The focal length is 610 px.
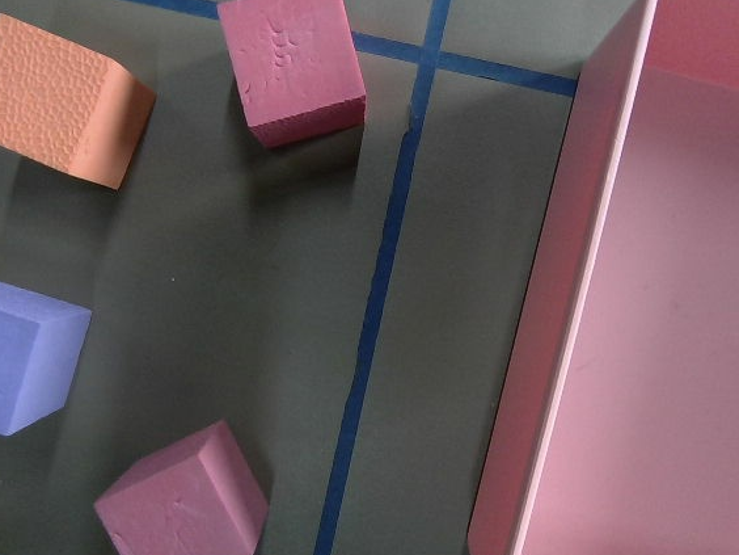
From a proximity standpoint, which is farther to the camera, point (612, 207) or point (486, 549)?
point (612, 207)

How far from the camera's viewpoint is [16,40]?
0.948 ft

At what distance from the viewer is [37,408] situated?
321mm

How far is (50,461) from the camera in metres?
0.36

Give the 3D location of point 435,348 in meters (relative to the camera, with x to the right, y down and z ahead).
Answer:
(0.039, 0.042, 0.357)

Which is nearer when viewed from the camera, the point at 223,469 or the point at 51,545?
the point at 223,469

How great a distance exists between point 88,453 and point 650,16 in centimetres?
36.8

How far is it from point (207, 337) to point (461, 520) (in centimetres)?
18.6

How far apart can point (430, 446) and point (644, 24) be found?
244 mm

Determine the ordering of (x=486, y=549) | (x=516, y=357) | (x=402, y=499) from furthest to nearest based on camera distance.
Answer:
(x=402, y=499) → (x=516, y=357) → (x=486, y=549)

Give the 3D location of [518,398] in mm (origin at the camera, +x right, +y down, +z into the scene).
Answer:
(77, 63, 316)

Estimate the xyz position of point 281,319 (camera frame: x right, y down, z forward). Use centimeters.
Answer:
(-5.2, 2.5, 35.5)

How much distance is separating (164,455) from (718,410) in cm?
32.2

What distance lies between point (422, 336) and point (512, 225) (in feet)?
0.28

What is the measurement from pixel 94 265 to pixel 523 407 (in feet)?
0.83

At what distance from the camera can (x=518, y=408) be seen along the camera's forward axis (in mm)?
311

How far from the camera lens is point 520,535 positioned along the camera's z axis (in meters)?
0.26

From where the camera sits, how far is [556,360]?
0.859ft

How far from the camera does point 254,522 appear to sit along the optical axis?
326mm

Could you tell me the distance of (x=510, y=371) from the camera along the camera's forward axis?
13.74 inches

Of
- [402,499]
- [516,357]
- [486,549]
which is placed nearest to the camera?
[486,549]

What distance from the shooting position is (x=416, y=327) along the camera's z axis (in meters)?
0.36
